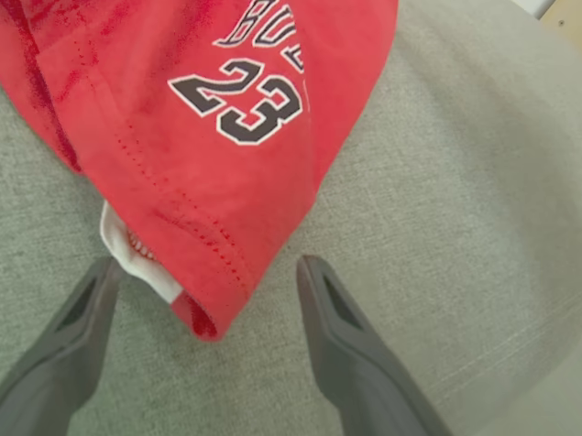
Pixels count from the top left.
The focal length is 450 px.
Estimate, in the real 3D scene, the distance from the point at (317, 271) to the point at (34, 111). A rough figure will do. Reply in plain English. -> The estimated distance from the point at (34, 111) to the point at (317, 271) is 10cm.
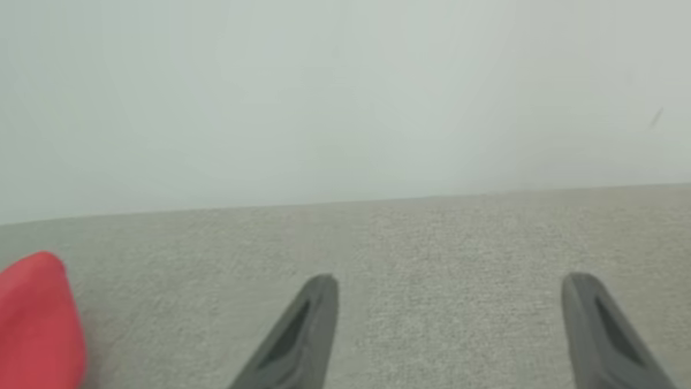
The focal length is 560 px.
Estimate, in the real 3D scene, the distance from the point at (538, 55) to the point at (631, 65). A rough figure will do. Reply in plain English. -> The estimated distance from the point at (631, 65) to the point at (538, 55) is 9cm.
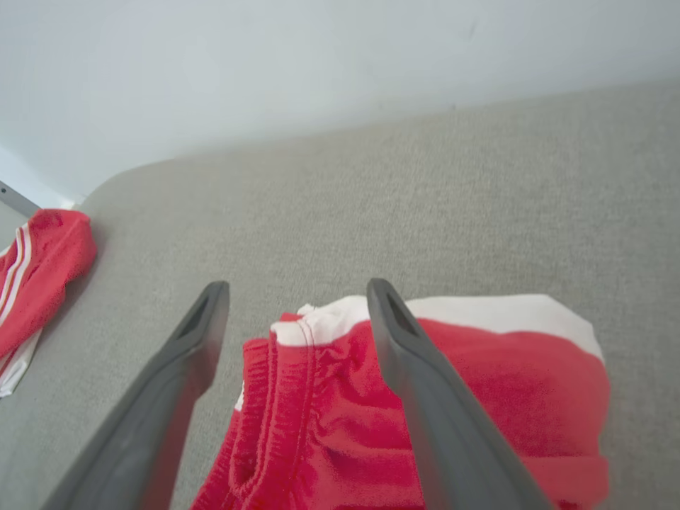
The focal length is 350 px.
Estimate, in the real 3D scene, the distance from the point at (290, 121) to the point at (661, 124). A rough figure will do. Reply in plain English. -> The estimated distance from the point at (661, 124) to the point at (290, 121) is 45cm.
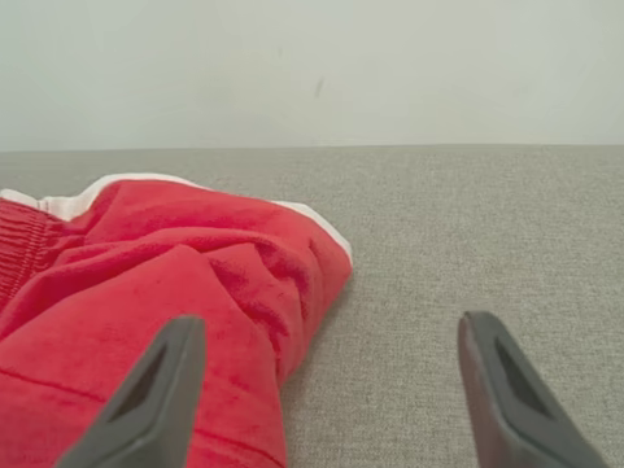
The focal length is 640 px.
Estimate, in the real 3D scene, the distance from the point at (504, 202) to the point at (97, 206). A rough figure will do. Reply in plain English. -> The estimated distance from the point at (97, 206) to the point at (504, 202) is 21cm.
